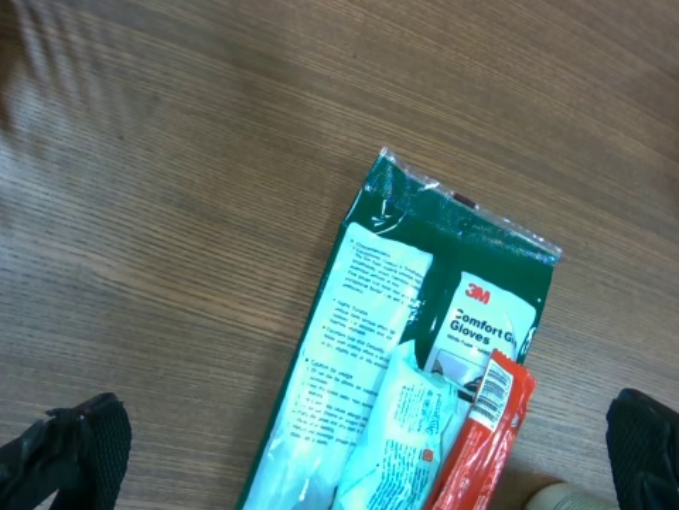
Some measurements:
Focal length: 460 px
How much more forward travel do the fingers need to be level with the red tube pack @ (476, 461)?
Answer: 3.2 inches.
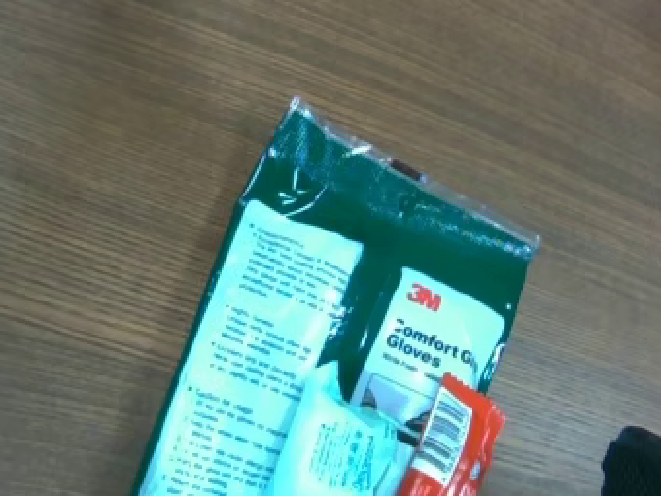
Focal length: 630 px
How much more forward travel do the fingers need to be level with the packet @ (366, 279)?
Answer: 6.2 inches.
